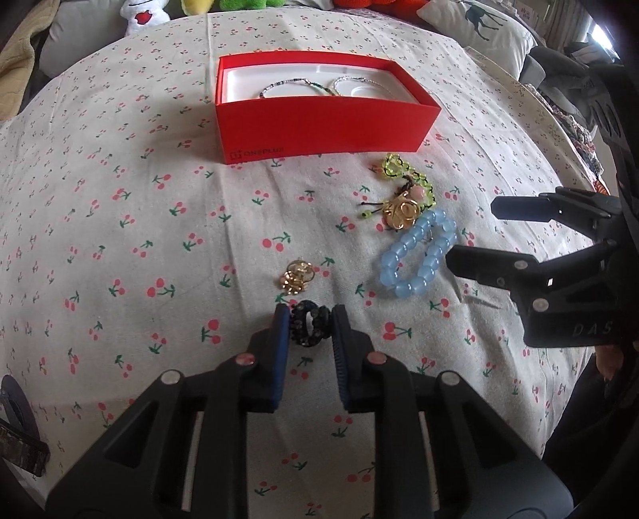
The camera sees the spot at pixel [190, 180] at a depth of 15.7 centimeters.
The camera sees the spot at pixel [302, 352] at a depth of 12.1 centimeters.
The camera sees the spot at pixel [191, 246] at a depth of 13.7 centimeters.
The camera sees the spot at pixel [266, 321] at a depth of 12.6 centimeters.
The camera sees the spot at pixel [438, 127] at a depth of 23.4 centimeters.
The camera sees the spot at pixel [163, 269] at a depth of 12.9 centimeters.
